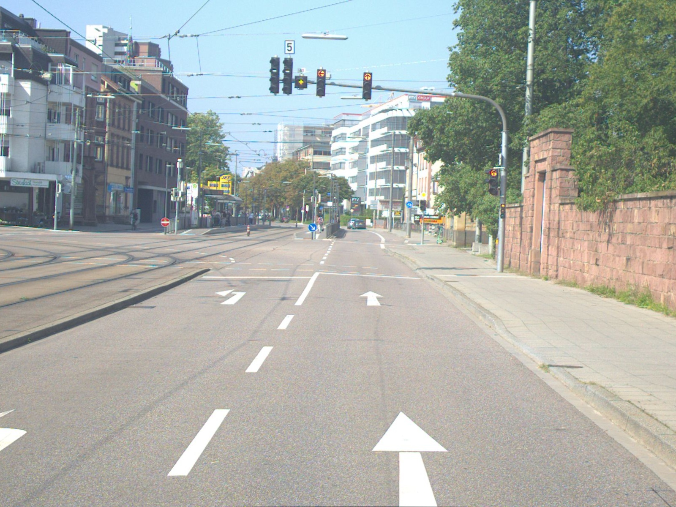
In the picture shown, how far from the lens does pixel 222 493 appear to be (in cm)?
825

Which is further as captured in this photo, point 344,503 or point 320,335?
point 320,335

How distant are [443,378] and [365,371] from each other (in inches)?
38.8

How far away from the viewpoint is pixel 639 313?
23001 millimetres

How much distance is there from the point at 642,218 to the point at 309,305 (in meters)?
6.28

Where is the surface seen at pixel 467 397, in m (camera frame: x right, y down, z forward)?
(1.17, 1.29, 13.13)

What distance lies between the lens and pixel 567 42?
51725 millimetres

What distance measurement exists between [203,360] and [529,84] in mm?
39092

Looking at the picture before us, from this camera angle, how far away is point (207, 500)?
8.15 metres

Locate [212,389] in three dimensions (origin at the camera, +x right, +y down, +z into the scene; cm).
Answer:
(-116, 126, 1343)

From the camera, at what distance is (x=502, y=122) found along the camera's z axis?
2077 inches

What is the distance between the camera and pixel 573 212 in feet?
117

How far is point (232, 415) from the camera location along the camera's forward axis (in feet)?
38.2

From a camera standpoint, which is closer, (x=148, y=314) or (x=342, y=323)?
(x=342, y=323)

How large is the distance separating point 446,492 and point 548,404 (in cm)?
418

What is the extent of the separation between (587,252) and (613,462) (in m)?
23.8

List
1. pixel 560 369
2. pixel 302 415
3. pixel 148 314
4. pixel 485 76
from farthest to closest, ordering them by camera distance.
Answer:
pixel 485 76 → pixel 148 314 → pixel 560 369 → pixel 302 415

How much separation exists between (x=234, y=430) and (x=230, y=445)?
2.15ft

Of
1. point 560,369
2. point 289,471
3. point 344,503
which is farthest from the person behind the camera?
point 560,369

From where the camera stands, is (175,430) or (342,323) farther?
(342,323)

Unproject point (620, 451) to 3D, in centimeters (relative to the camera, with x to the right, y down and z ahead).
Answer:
(194, 135, 993)

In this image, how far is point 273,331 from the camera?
20.4 metres

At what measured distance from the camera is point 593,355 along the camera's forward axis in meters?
16.7
